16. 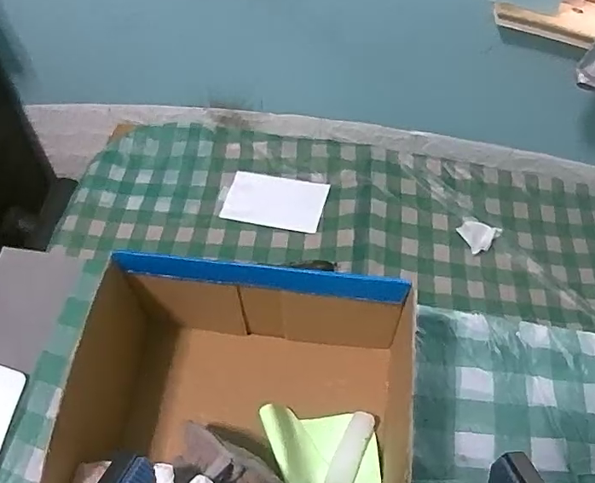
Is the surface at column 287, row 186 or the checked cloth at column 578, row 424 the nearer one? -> The checked cloth at column 578, row 424.
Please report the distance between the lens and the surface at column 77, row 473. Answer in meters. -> 0.321 meters.
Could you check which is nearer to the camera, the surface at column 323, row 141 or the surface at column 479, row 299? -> The surface at column 479, row 299.
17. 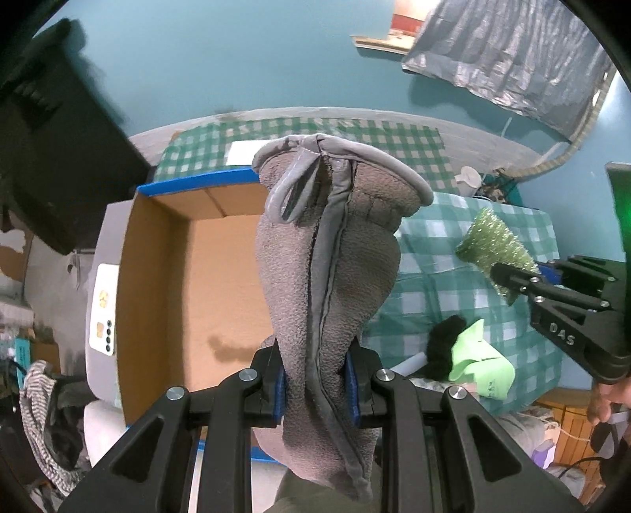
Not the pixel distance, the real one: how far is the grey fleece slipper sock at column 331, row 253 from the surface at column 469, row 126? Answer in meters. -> 1.130 meters.
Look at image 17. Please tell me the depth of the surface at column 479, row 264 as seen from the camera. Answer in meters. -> 0.176 meters.
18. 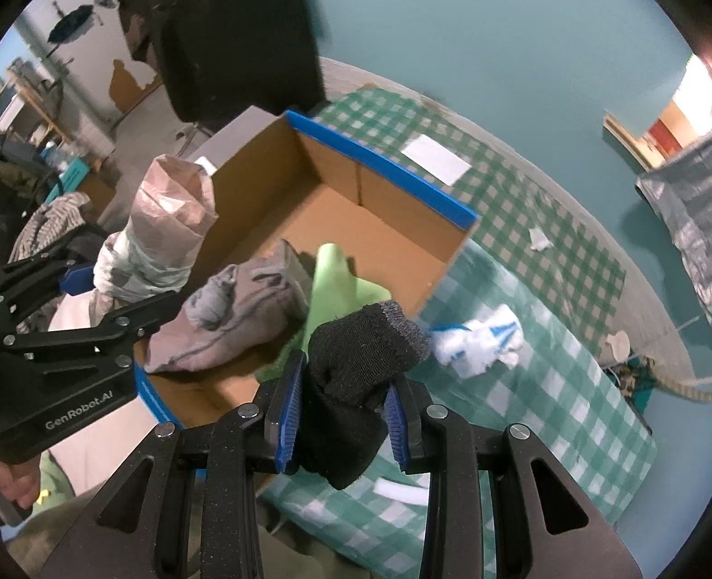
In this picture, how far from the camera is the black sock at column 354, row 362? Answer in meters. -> 0.094 meters.
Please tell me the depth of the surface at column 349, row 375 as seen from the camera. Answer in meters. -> 0.095 meters.
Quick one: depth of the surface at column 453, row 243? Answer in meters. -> 0.264 meters.
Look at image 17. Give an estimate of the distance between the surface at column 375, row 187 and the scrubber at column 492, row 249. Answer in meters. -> 0.140 meters.
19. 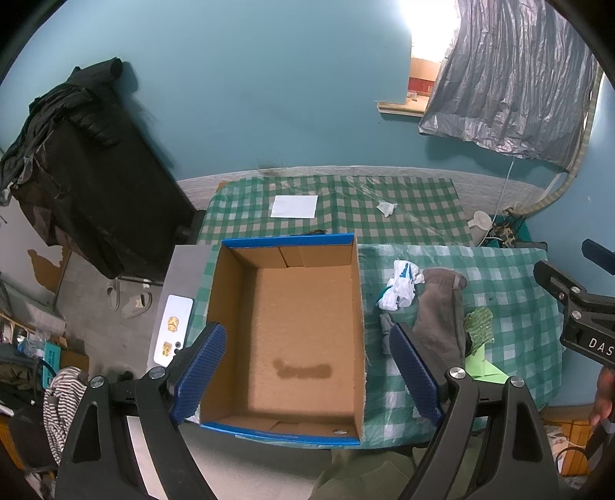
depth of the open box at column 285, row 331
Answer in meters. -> 0.417 meters.
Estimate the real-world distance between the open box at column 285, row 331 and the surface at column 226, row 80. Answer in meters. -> 0.831 meters.
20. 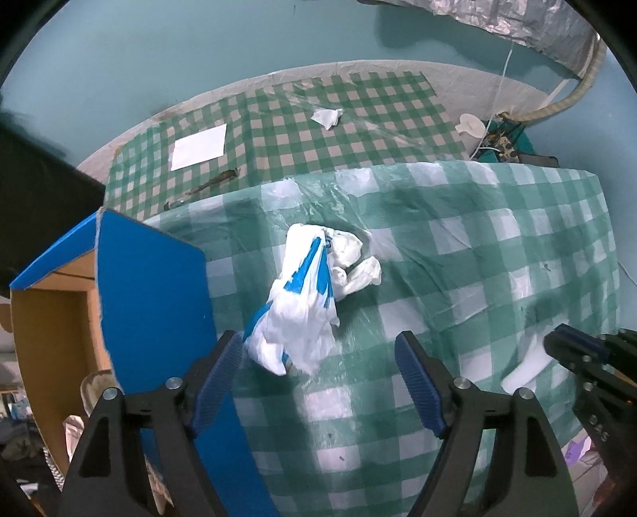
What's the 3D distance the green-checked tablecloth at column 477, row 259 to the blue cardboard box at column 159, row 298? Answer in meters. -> 0.238 meters.
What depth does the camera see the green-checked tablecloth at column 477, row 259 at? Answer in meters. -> 0.178 meters.
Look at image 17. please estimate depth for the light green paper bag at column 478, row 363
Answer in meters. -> 0.282 meters.
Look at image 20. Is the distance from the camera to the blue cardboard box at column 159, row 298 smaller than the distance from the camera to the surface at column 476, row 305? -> Yep.
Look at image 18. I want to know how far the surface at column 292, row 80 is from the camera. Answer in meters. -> 0.887 meters.
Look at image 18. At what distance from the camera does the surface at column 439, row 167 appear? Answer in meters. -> 0.757 meters.
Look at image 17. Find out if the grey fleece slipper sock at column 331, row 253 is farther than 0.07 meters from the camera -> Yep.
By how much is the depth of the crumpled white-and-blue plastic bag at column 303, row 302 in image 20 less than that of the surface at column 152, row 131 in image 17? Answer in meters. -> 0.663 meters.
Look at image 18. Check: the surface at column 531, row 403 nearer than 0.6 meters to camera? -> Yep.
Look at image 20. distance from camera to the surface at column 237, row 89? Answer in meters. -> 0.576 meters.
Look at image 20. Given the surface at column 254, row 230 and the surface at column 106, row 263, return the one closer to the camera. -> The surface at column 106, row 263.
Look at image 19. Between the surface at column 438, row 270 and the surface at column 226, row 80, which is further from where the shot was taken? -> The surface at column 226, row 80.
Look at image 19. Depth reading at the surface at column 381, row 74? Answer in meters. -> 0.576 meters.
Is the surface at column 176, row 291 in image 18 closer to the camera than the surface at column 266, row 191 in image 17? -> Yep.
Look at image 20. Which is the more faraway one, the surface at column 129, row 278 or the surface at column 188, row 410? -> The surface at column 129, row 278.
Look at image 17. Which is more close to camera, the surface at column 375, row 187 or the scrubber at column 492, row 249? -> The surface at column 375, row 187.
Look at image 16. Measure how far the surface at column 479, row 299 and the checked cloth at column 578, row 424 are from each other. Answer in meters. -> 0.475 meters.
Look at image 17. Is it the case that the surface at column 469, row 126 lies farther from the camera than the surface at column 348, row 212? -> Yep.
